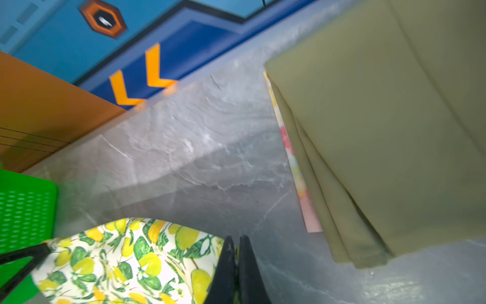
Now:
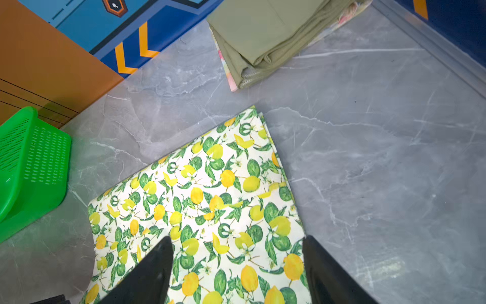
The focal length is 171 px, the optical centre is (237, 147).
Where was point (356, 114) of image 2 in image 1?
out of view
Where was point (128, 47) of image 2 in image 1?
[130, 76]
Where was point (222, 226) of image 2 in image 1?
out of view
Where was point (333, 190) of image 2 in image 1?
out of view
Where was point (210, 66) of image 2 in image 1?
[263, 151]
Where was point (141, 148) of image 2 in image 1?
hidden
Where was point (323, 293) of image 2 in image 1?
on the gripper
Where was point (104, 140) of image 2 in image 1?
[96, 215]
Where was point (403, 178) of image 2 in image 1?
out of view
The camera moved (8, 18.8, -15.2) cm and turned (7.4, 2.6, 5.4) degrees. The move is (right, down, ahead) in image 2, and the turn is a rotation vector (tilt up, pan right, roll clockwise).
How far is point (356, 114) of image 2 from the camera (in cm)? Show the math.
Same point in image 1: out of view, so can't triangulate
Depth: about 22.6 cm
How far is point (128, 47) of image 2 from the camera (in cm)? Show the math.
Same point in image 1: (130, 76)
Lens distortion: small, but non-square pixels can throw off triangulation
Depth: about 44.9 cm
